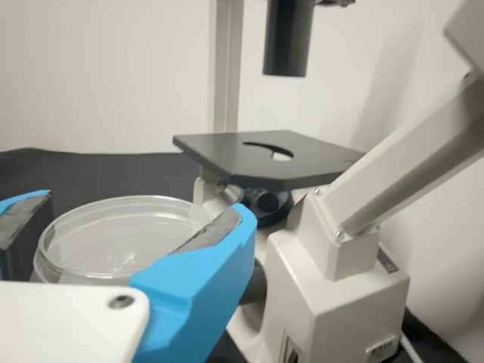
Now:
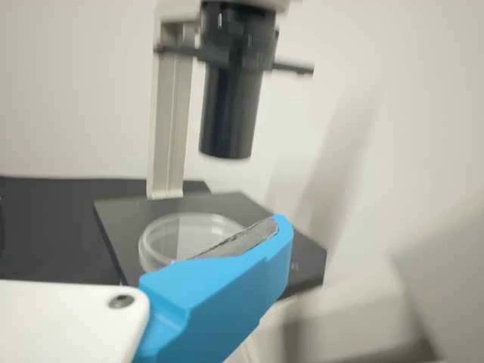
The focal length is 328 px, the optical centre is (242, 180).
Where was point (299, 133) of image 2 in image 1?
[347, 79]
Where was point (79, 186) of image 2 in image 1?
[145, 156]
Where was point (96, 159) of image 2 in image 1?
[159, 132]
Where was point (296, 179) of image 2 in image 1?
[345, 123]
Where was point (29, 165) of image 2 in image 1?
[104, 139]
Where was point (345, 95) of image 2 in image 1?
[391, 35]
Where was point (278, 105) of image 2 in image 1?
[327, 58]
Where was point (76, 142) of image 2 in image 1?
[142, 117]
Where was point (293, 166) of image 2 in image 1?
[341, 111]
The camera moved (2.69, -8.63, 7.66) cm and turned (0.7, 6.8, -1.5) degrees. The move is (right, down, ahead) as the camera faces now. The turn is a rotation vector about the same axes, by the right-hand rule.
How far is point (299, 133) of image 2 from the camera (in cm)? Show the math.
Same point in image 1: (347, 79)
Lens distortion: small
With the camera's turn undone = (347, 79) rotated by (-0.7, -6.8, 1.5) degrees = (308, 89)
Parallax in y = 89 - 133 = -44 px
Pixels from centre = 89 - 180 = -91 px
Depth = (focal length * move down - pixels from centre * move ahead) / parallax = (328 * (-8.63) - (-91) * 7.66) / (-44) = (-2830.64 - (-697.06)) / (-44) = -2133.58 / (-44) = 48.5 cm
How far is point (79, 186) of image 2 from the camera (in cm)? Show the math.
Same point in image 1: (145, 156)
Lens distortion: small
With the camera's turn undone = (145, 156) rotated by (-0.7, -6.8, 1.5) degrees = (102, 156)
Parallax in y = 156 - 186 = -30 px
Pixels from centre = 156 - 180 = -24 px
Depth = (focal length * move down - pixels from centre * move ahead) / parallax = (328 * (-8.63) - (-24) * 7.66) / (-30) = (-2830.64 - (-183.84)) / (-30) = -2646.8 / (-30) = 88.2 cm
